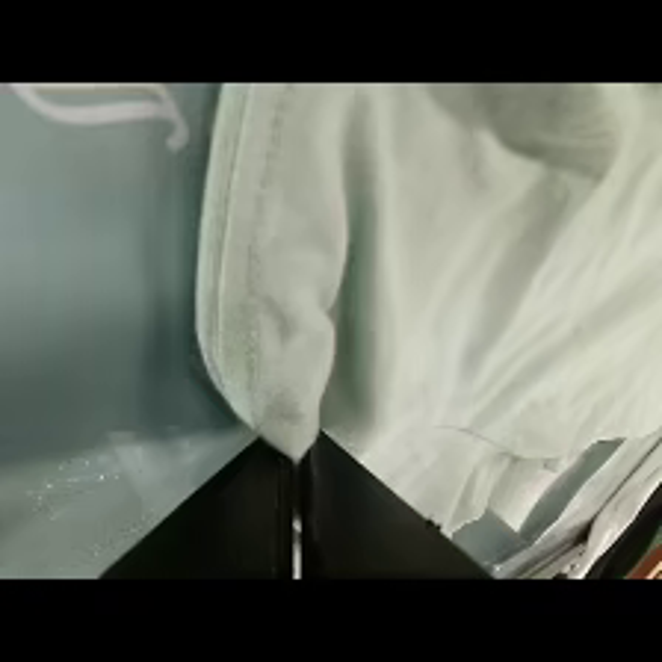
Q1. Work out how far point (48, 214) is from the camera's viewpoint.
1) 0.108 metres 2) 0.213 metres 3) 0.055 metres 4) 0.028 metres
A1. 1)

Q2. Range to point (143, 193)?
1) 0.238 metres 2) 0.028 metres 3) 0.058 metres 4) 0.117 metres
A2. 4)

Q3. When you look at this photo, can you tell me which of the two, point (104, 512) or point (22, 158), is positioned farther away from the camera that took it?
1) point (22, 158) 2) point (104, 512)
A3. 2)

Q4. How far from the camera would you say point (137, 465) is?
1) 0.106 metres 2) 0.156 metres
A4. 2)

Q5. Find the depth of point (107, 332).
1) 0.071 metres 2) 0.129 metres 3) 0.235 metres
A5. 2)

